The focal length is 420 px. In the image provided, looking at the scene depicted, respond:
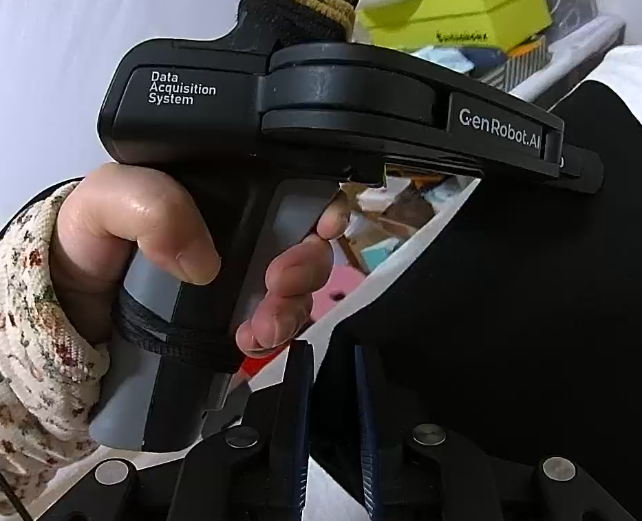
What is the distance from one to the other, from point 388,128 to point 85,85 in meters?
1.00

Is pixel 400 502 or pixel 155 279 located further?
pixel 155 279

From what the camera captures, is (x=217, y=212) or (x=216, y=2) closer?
(x=217, y=212)

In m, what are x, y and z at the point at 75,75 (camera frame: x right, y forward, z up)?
(-0.573, 0.793, 0.424)

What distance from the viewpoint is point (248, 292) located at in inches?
4.60

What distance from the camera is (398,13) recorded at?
1.737ft

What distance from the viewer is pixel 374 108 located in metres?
0.07

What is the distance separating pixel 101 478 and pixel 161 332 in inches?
1.93

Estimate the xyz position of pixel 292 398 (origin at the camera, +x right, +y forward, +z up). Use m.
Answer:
(-0.007, 0.094, -0.032)

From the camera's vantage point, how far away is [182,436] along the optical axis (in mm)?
121

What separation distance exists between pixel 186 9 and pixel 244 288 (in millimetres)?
980

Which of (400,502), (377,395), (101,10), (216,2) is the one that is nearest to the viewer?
(400,502)

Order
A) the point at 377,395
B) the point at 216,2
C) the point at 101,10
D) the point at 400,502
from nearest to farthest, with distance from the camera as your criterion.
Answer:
the point at 400,502
the point at 377,395
the point at 101,10
the point at 216,2

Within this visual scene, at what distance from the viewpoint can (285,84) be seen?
0.08 meters

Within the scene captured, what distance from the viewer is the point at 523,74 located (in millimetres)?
439

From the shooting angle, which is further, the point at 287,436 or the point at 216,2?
the point at 216,2

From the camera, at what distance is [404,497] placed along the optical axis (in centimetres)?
6.7

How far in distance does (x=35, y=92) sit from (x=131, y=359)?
0.98 metres

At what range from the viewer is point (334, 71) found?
0.07 m

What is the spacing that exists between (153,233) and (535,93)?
49.8cm

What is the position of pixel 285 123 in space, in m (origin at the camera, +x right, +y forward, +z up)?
(-0.007, 0.078, 0.026)

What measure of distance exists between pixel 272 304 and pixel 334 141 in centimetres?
5.4

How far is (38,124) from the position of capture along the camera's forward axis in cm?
79.3
